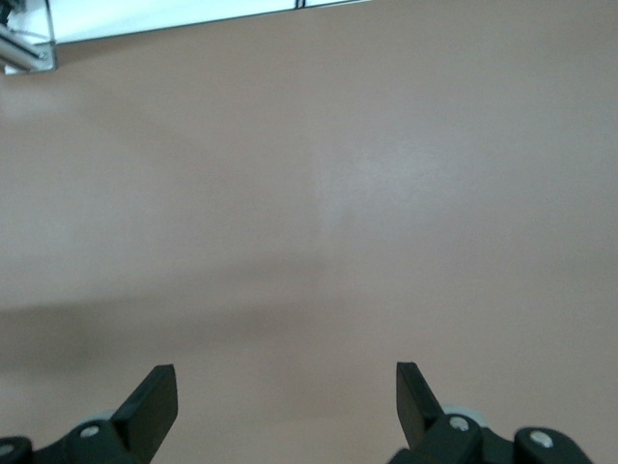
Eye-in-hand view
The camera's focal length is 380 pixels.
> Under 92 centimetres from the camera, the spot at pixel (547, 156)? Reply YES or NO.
YES.
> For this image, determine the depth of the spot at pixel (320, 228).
62.3 centimetres.
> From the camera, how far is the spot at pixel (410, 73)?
60.3 centimetres.
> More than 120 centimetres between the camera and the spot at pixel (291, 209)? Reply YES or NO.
NO.
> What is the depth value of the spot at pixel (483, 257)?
61.5 centimetres.
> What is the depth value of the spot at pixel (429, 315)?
62.4 centimetres.
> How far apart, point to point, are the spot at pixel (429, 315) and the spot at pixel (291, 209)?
29.1 centimetres.
